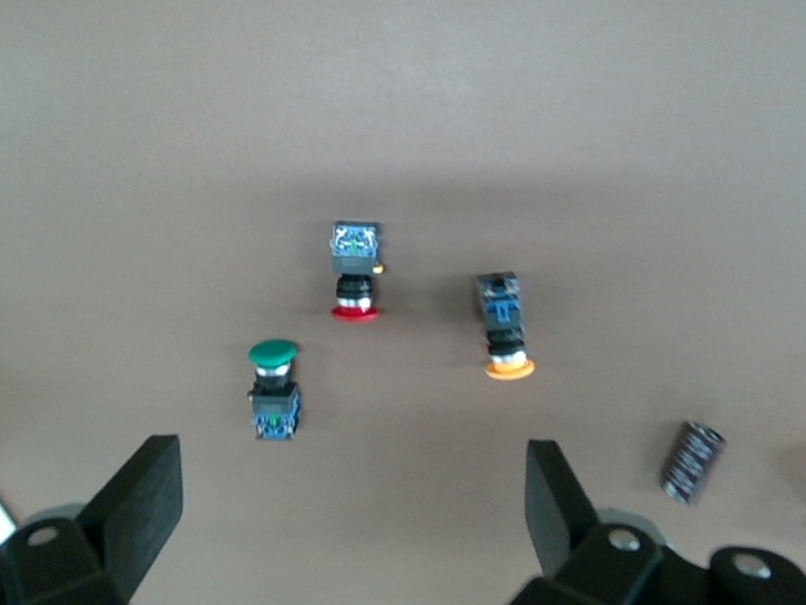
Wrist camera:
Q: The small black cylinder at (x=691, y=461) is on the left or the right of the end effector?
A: Compared with the jaws, the small black cylinder at (x=691, y=461) is off to the right.
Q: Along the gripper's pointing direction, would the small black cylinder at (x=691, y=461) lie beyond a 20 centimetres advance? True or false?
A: true
